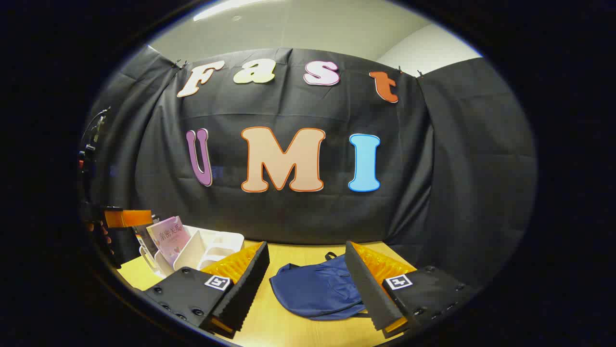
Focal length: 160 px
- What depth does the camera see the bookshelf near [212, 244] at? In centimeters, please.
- about 35.7 cm
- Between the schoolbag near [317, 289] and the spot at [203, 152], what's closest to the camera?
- the schoolbag near [317, 289]
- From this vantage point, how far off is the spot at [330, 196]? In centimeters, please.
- about 71.3 cm
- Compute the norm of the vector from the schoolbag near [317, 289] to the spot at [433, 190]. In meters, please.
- about 0.938 m
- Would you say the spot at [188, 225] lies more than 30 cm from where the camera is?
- yes
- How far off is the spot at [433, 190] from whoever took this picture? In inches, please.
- about 30.2 in
